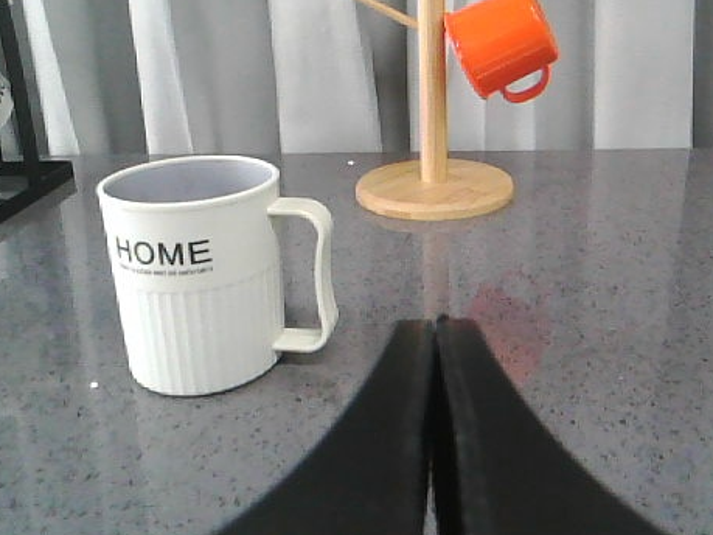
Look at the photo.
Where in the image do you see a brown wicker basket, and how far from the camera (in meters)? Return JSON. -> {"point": null, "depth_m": null}
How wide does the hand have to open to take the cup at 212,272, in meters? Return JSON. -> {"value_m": 0.100}
